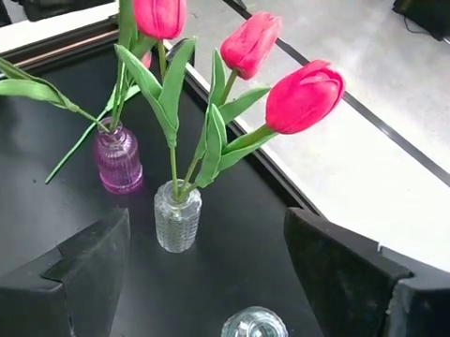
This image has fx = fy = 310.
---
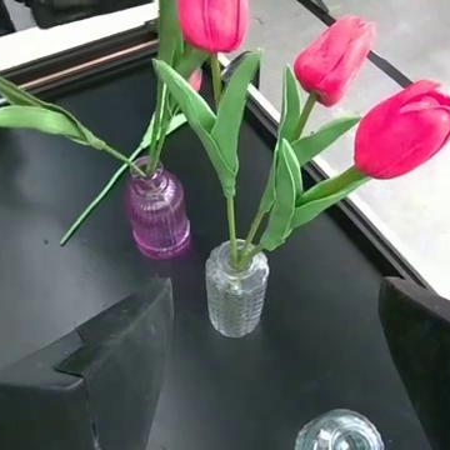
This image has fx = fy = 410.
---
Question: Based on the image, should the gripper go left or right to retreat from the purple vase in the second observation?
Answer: Right

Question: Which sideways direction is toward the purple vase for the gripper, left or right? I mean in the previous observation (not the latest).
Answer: Left

